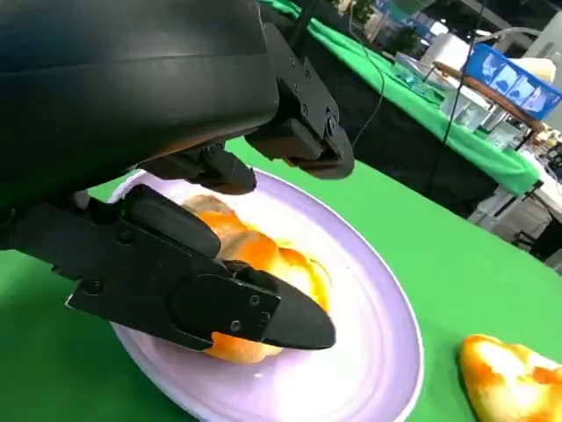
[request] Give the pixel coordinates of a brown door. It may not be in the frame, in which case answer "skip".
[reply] skip
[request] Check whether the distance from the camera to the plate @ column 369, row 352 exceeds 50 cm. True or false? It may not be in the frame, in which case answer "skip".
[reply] False.
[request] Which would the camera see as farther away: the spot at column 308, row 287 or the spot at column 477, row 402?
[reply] spot at column 477, row 402
